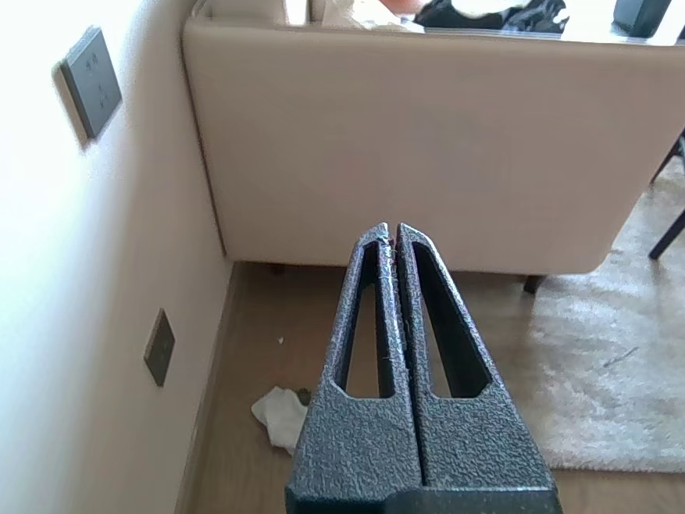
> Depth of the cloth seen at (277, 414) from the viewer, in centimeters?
103.0 cm.
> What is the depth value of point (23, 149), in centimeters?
41.4 cm.
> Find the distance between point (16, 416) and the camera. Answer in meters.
0.414 m.
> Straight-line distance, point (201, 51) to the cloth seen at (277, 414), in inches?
26.9 in.
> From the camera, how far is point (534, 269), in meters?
1.138 m.
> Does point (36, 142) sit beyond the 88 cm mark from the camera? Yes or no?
No.
